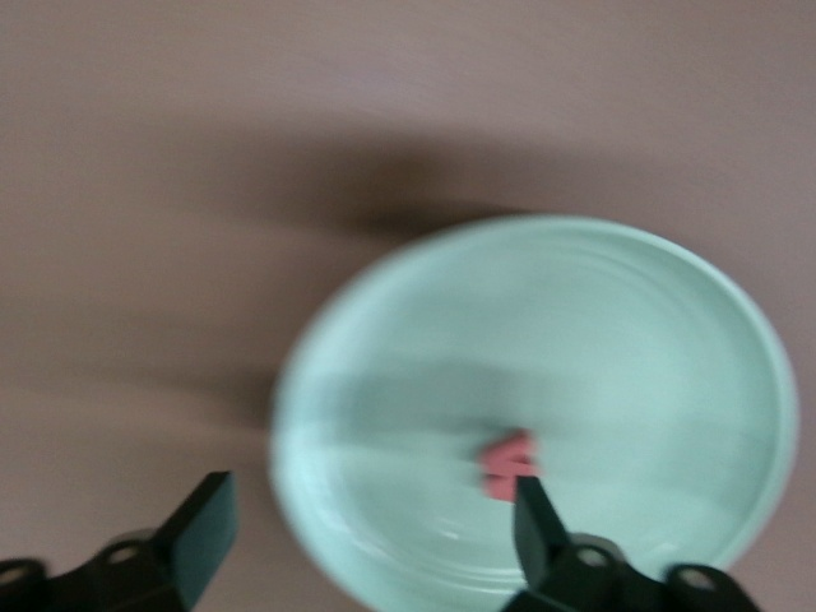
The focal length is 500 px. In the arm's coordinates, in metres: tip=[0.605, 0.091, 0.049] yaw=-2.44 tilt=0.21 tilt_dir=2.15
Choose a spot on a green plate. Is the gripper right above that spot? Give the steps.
Green plate: pixel (612, 319)
Where the gripper would land: (387, 414)
Offset right in the image ~ 0.089 m
Offset up in the image ~ 0.042 m
Image right, in the arm's axes = (cos(yaw), sin(yaw)) = (cos(-2.44), sin(-2.44)) = (-0.764, -0.645)
Image up, in the arm's axes = (-sin(yaw), cos(yaw)) = (0.645, -0.764)
Move = offset right * image right + offset up * image up = 0.089 * (-0.764, -0.645) + 0.042 * (0.645, -0.764) = (-0.041, -0.089) m
New position = tip + move = (0.605, 0.091) + (-0.041, -0.089) = (0.564, 0.002) m
Distance to move = sqrt((-0.041)**2 + (-0.089)**2) = 0.098 m
Lined up (within 0.02 m)? 0.098 >= 0.02, so no
